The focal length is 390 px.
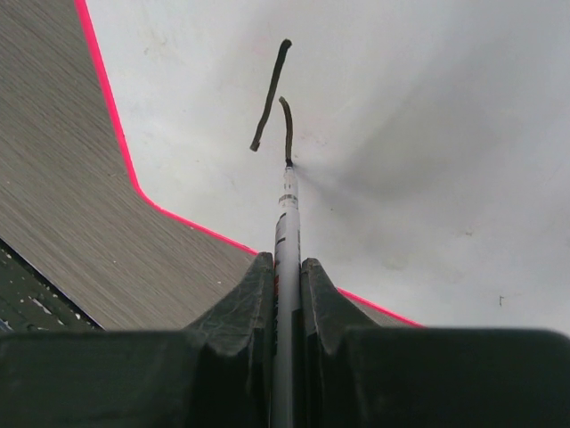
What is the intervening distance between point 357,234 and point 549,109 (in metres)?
0.115

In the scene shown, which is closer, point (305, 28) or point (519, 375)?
point (519, 375)

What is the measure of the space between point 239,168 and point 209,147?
1.9 cm

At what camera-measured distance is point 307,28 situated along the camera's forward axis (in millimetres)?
126

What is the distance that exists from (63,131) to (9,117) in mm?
51

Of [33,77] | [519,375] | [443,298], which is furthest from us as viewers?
[33,77]

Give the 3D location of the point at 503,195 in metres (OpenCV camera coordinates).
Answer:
(0.086, -0.007, 0.148)

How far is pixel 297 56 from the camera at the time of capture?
13.8 cm

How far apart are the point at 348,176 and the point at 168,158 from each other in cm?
11.1

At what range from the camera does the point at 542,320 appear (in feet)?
0.664

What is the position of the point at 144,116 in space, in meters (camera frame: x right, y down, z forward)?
(-0.074, -0.051, 0.205)

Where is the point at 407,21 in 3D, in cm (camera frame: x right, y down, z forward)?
(3.6, -5.6, 11.1)

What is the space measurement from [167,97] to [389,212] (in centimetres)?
12.0

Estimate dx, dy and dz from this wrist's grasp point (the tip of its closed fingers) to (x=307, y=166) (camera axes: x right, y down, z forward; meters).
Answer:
(0.009, -0.043, 0.034)

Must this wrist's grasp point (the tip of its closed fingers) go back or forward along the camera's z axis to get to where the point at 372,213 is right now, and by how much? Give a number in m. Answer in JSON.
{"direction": "forward", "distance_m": 0.043}

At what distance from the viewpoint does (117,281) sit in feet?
1.086

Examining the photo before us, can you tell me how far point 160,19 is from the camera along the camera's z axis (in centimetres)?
14.9

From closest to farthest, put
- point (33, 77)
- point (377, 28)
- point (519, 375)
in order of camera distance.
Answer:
1. point (519, 375)
2. point (377, 28)
3. point (33, 77)

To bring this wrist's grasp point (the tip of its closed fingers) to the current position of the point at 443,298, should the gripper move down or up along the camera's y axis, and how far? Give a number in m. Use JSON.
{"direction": "down", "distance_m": 0.030}

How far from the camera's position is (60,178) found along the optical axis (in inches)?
12.85

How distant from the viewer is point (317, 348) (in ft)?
0.224

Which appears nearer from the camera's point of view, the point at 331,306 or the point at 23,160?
the point at 331,306

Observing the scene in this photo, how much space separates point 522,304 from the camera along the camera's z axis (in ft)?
0.655

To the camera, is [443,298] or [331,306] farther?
[443,298]

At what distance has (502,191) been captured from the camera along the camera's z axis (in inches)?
5.75

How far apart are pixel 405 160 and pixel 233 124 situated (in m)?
0.080

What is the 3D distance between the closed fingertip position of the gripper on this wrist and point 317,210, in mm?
67
